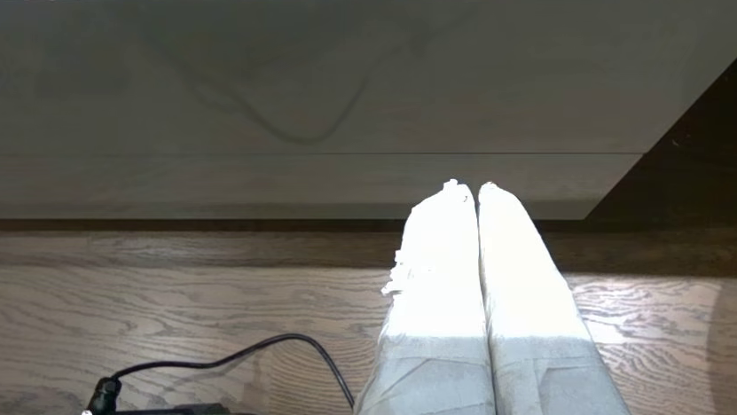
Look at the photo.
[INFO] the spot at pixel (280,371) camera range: 84.5 cm.
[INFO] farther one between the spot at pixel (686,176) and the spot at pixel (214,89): The spot at pixel (686,176).
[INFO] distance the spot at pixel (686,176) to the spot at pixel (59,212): 91.1 cm.
